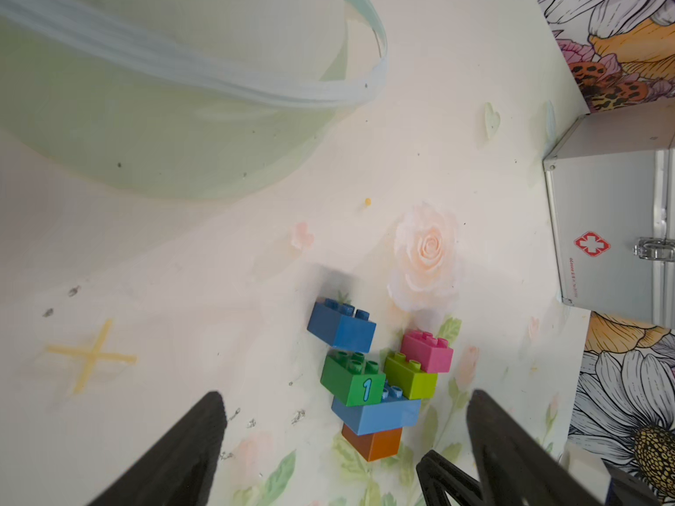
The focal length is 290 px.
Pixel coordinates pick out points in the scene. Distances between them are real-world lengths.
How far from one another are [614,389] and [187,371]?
0.825 m

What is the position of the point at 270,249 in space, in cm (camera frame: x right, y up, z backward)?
(-4.2, 0.3, -18.6)

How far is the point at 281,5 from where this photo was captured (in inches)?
6.81

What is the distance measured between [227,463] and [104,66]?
207mm

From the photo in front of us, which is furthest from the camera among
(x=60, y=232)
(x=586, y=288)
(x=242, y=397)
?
(x=586, y=288)

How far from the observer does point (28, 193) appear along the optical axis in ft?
0.408

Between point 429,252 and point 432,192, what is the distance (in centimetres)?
5.2

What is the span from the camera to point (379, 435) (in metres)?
0.215

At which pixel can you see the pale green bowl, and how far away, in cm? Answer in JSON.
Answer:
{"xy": [119, 123], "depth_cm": 13.8}

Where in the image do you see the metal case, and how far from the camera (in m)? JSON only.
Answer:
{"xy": [635, 233], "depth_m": 0.363}

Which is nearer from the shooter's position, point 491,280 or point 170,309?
point 170,309

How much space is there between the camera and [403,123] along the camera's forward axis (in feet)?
0.789

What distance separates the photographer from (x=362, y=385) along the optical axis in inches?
7.88

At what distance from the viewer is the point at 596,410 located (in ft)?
2.045

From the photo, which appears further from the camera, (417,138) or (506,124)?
(506,124)

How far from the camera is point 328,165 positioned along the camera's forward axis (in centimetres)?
20.4

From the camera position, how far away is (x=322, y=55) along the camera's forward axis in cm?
19.2

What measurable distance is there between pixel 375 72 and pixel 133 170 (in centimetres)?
17.2

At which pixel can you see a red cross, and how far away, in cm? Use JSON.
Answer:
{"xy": [592, 244], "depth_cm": 41.0}

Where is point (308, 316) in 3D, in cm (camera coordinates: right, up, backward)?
(-1.9, -4.1, -20.8)
